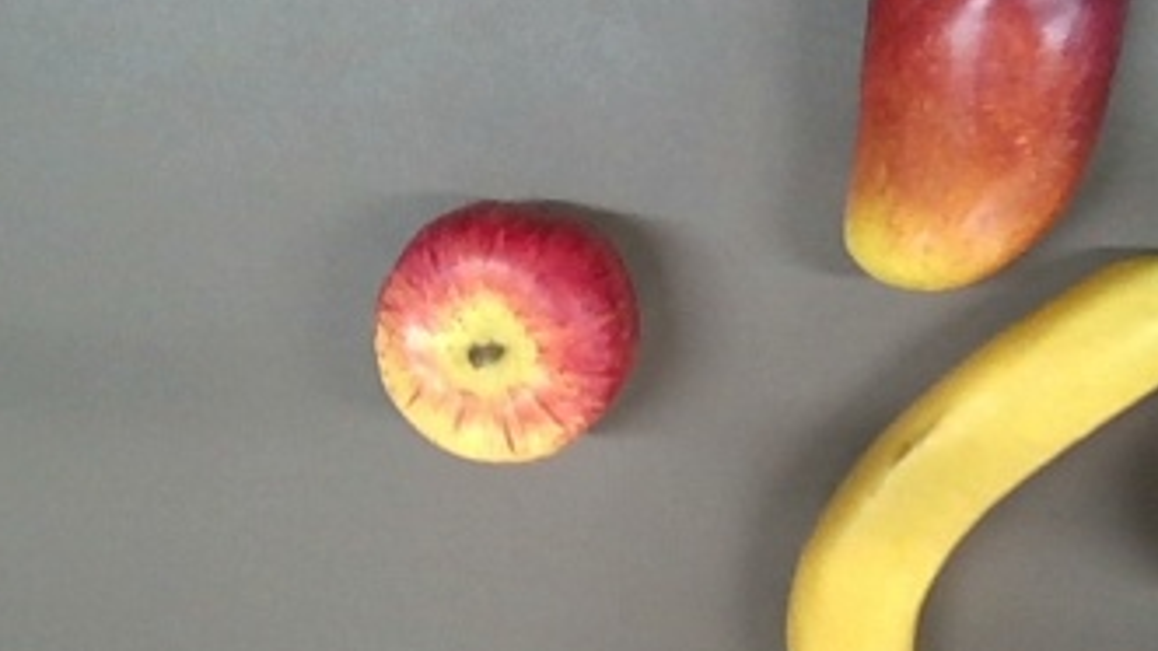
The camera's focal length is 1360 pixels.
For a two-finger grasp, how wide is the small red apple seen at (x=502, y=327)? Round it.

About 3 inches.

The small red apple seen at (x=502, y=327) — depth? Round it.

It's about 14 inches away.

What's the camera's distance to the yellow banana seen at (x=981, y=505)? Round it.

About 15 inches.

